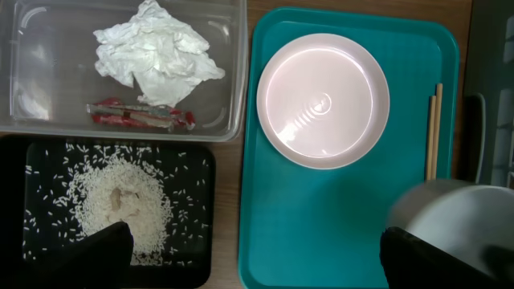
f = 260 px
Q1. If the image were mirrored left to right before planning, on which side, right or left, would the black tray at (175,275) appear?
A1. Right

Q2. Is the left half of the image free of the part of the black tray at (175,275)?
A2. No

